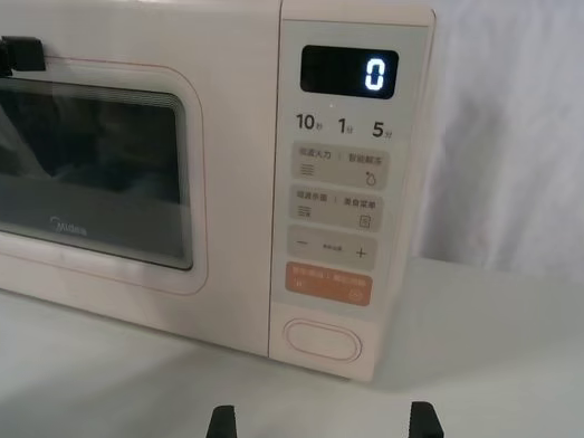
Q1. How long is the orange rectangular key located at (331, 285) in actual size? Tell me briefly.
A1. Probably 5.7 cm.

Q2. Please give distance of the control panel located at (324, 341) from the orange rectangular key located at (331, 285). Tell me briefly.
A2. Close to 4.6 cm.

